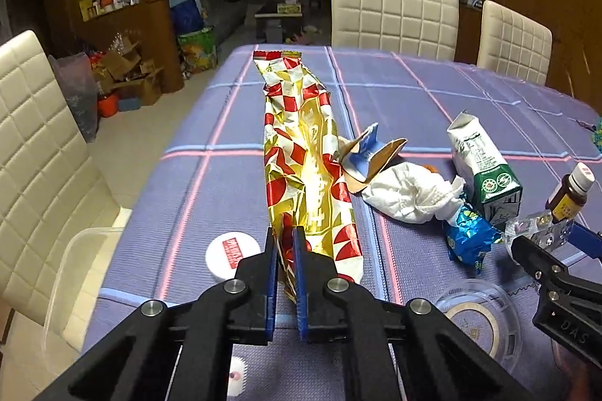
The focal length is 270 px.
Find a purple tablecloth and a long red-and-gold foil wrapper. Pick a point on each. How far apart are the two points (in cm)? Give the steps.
Purple tablecloth: pixel (415, 81), depth ~ 41.6 cm
Long red-and-gold foil wrapper: pixel (307, 142), depth ~ 17.3 cm
Offset in the image plane ~ 25.7 cm
Depth offset = 41.6 - 17.3 = 24.3 cm
Distance = sqrt(offset in the image plane**2 + depth offset**2) = sqrt(25.7**2 + 24.3**2) = 35.4 cm
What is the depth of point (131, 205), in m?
1.23
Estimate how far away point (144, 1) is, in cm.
162.4
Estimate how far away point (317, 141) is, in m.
0.17
